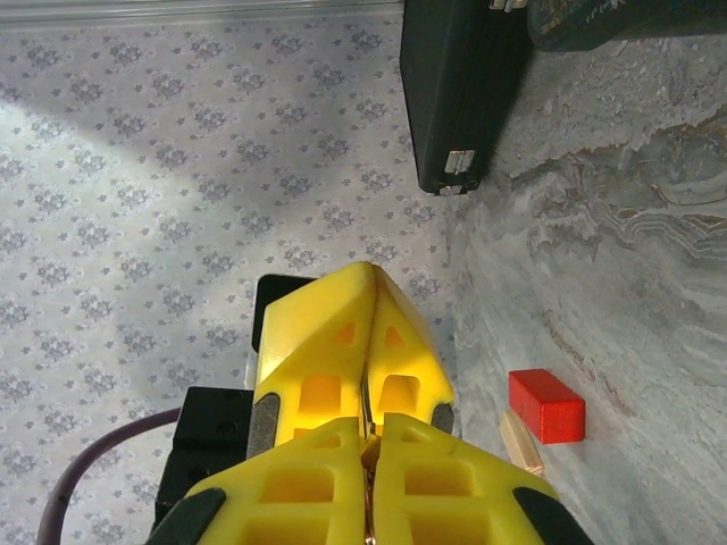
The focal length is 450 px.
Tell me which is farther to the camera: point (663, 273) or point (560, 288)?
point (560, 288)

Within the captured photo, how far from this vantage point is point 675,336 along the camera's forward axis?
7.95 inches

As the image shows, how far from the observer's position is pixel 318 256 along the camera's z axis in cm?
70.7

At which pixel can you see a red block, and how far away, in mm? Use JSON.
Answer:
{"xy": [545, 408], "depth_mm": 287}

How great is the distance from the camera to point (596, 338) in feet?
0.881

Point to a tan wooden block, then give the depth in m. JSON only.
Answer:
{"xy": [520, 441], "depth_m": 0.380}

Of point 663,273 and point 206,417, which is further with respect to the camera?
point 663,273

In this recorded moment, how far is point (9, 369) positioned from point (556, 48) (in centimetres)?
85.7

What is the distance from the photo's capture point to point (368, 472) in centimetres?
7.0

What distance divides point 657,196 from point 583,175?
69 mm

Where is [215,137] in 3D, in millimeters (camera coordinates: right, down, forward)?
(-240, -217, 709)

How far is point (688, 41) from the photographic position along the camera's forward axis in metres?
0.182

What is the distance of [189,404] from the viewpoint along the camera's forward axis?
0.156 meters

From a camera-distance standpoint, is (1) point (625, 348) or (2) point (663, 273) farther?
(1) point (625, 348)

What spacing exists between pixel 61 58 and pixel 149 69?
0.138 metres

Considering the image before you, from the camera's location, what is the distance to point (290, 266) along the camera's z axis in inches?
27.72

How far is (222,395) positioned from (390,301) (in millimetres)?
89

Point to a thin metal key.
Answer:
(366, 421)

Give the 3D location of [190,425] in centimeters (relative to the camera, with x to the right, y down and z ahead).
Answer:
(-5.9, 5.1, 14.9)

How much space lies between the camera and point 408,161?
719 millimetres
